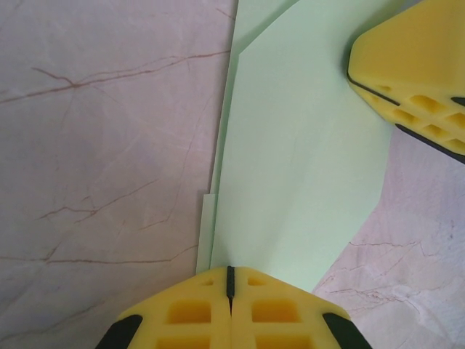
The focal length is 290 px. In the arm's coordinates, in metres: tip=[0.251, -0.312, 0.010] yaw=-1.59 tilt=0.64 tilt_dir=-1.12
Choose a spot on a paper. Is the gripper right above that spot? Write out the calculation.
Paper: at (306, 154)
Going straight down, the gripper lands at: (227, 280)
Error right in the image ≈ 0.032 m
Error up in the image ≈ 0.041 m
Image right, in the arm's axes = (cos(yaw), sin(yaw)) = (cos(-1.59), sin(-1.59)) = (-0.019, -1.000)
Image up, in the arm's axes = (-sin(yaw), cos(yaw)) = (1.000, -0.019)
Move = error right · image right + error up · image up = 0.032 · (-0.019, -1.000) + 0.041 · (1.000, -0.019) = (0.040, -0.033) m
Goal = tip + move = (0.251, -0.312) + (0.040, -0.033) = (0.291, -0.345) m
Distance to move = √(0.040² + (-0.033)²) = 0.052 m
Lined up (within 0.02 m)? 0.052 ≥ 0.02, so no
